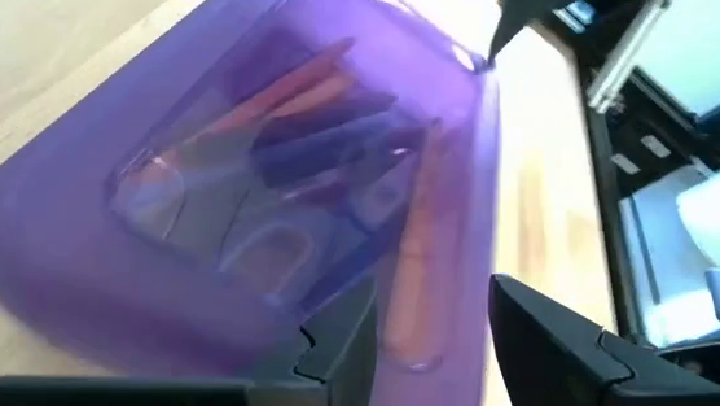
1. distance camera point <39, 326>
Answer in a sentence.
The camera sees point <39, 326> at a depth of 4.6 inches.
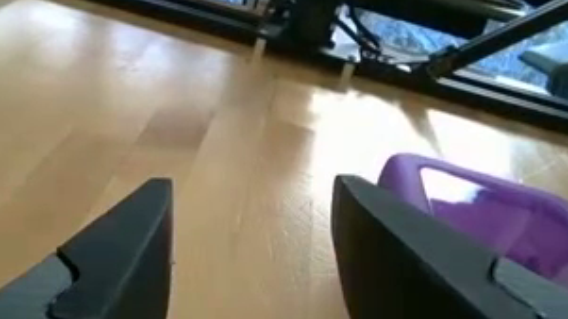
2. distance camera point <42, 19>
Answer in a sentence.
The camera sees point <42, 19> at a depth of 24.6 inches.
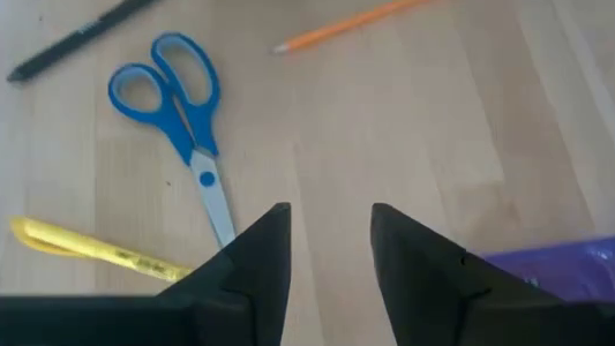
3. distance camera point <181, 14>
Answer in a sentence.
The camera sees point <181, 14> at a depth of 11.5 inches.
